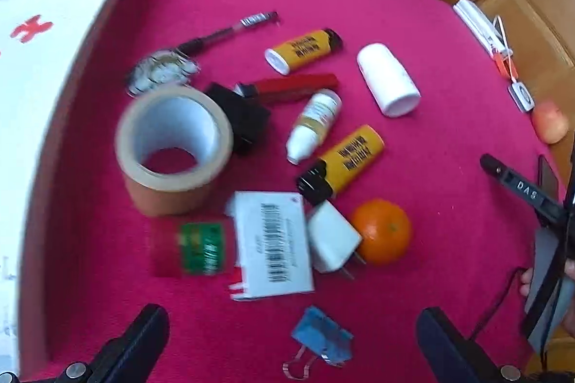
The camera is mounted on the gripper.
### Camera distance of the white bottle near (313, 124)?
About 7.0 in.

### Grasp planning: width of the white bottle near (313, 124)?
About 0.8 in.

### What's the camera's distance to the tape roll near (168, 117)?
About 5.0 in.

